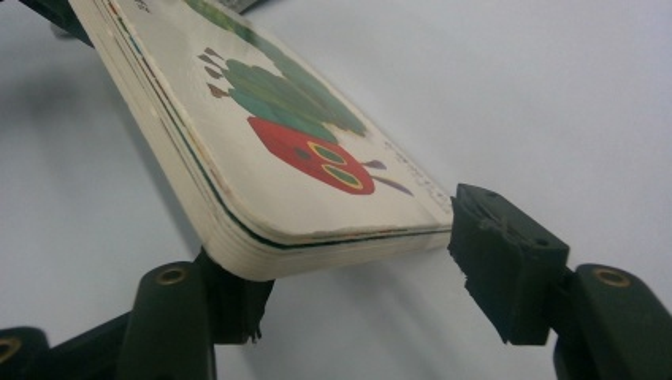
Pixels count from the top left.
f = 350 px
In this image, is the spot at pixel (433, 265) over 23 cm away from the camera?
No
In this image, is the spot at pixel (522, 338) over 3 cm away from the camera?
Yes
In this image, is the spot at pixel (37, 231) over 40 cm away from the camera?
No
In this image, is the spot at pixel (37, 176) over 50 cm away from the camera?
No
In this image, is the spot at pixel (30, 319) over 40 cm away from the camera?
No
